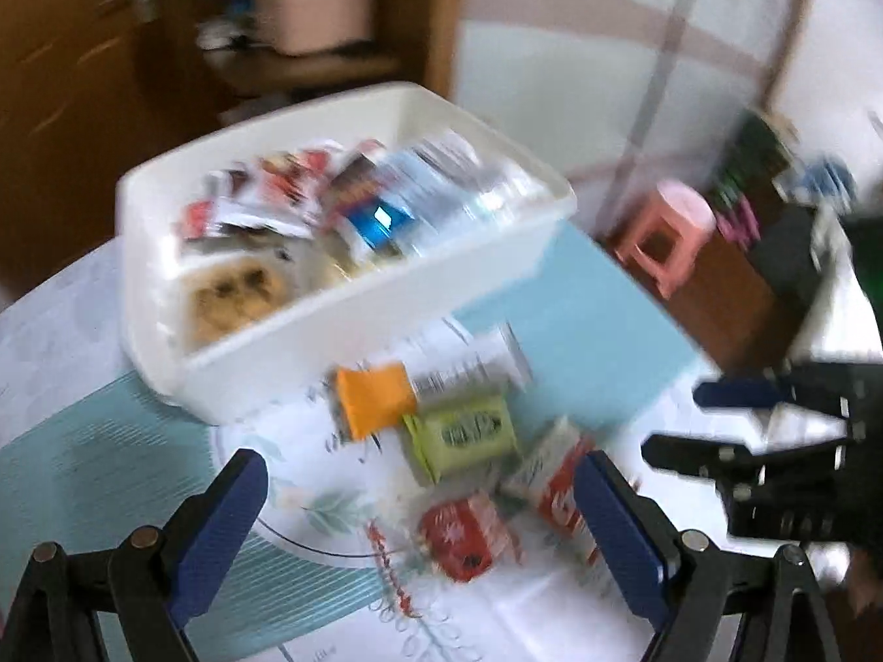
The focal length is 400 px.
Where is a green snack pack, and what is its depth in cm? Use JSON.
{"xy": [459, 437], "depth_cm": 23.9}
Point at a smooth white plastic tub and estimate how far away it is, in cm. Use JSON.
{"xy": [281, 354], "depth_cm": 22.0}
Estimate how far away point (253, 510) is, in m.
0.097
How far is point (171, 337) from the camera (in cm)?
24.9
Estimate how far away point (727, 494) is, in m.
0.112
